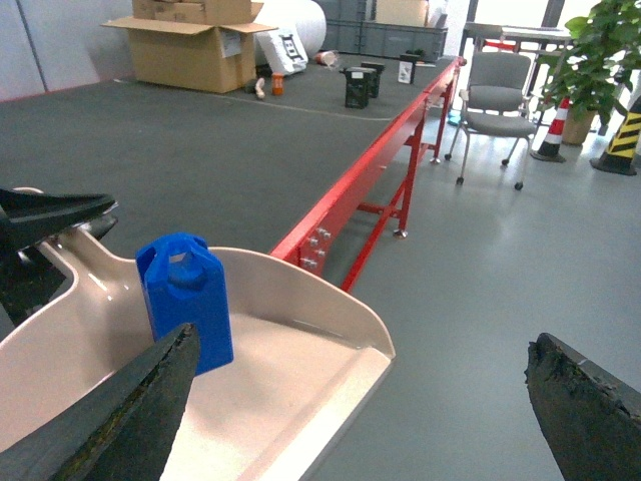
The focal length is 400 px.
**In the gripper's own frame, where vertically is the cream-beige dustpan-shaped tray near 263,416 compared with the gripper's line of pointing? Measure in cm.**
14.8 centimetres down

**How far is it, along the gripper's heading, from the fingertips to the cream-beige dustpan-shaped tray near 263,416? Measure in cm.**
approximately 8.8 centimetres

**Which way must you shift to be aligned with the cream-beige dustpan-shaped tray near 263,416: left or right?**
left

